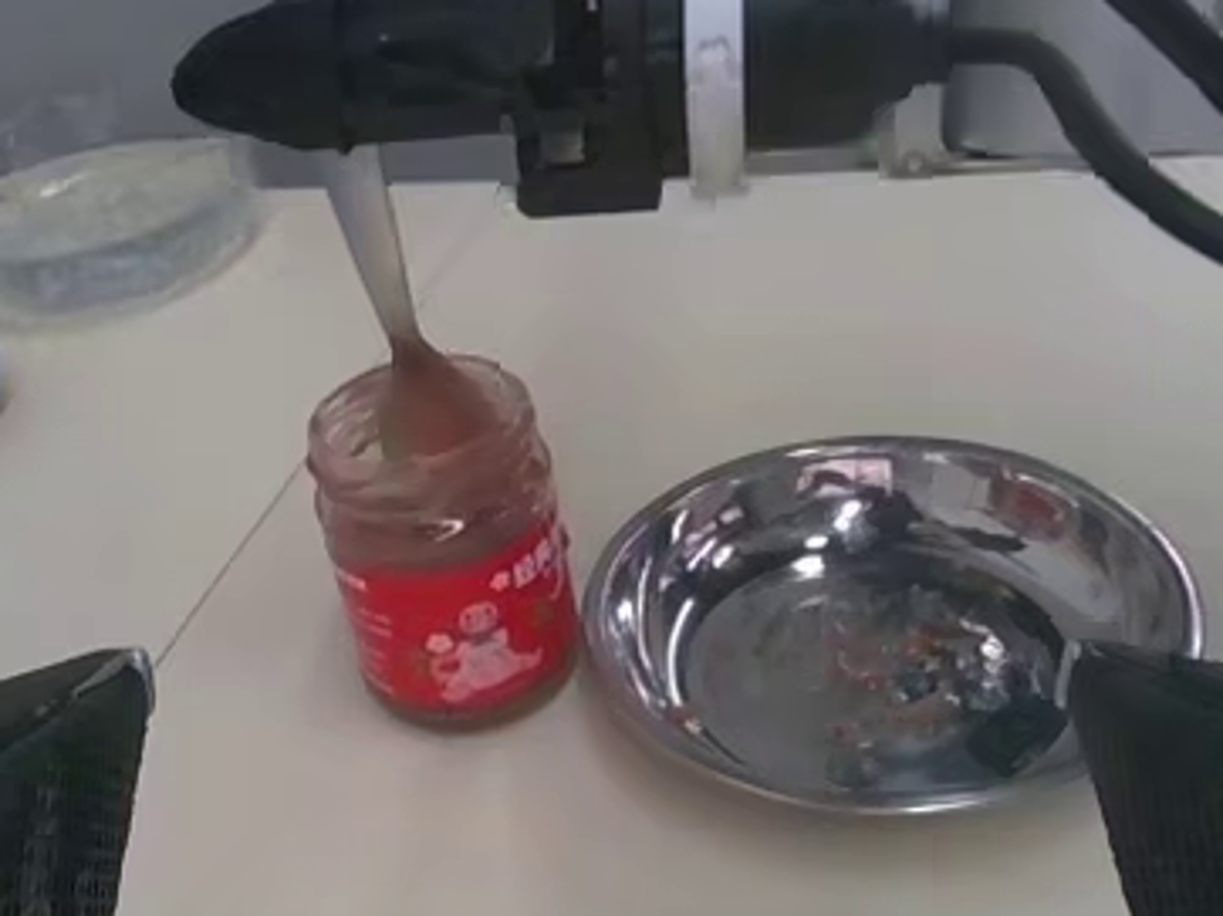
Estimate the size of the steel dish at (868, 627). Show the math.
Physical size ≈ 14.4 cm
Edges: (582, 627), (1204, 627)
Apparent size = 1204 - 582 = 622 px
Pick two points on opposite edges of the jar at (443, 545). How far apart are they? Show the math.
Physical size ≈ 5.7 cm
Edges: (335, 568), (560, 521)
Apparent size = sqrt((560 - 335)^2 + (568 - 521)^2) = 230 px
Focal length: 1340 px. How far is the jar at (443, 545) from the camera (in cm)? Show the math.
Distance from the camera = focal length * physical size / apparent size = 1340 * 5.7 / 230 = 33.2 cm
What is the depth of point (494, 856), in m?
0.315
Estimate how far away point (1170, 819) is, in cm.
8.4
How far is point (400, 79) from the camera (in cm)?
22.9
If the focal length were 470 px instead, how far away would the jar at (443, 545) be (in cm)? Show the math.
Distance from the camera = focal length * physical size / apparent size = 470 * 5.7 / 230 = 11.6 cm
